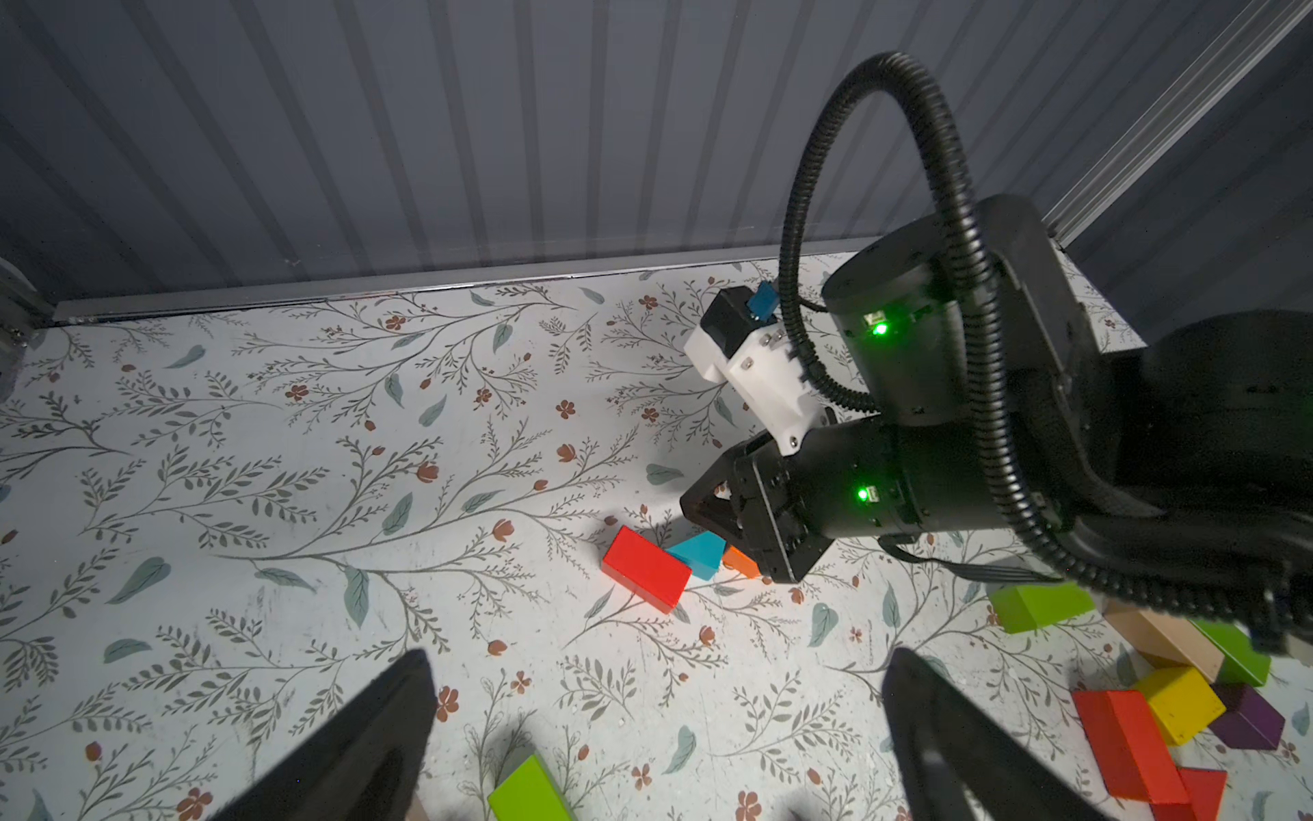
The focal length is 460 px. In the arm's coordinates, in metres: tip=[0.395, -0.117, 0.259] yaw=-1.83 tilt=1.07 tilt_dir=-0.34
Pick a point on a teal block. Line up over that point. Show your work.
Teal block: at (699, 553)
Going straight down, the gripper lands at: (599, 716)
Gap right in the picture ≈ 0.063 m
Gap up in the picture ≈ 0.092 m
Picture right, in the arm's axes = (cos(yaw), sin(yaw)) = (cos(-1.83), sin(-1.83)) = (-0.256, -0.967)
Picture up, in the arm's axes = (-sin(yaw), cos(yaw)) = (0.967, -0.256)
Move = gap right × picture right + gap up × picture up = 0.063 × (-0.256, -0.967) + 0.092 × (0.967, -0.256) = (0.073, -0.084) m
Target = tip + move = (0.395, -0.117) + (0.073, -0.084) = (0.468, -0.201) m
Length of the move = √(0.073² + (-0.084)²) = 0.111 m
Lined up to begin with (within 0.02 m)? 0.111 ≥ 0.02, so no
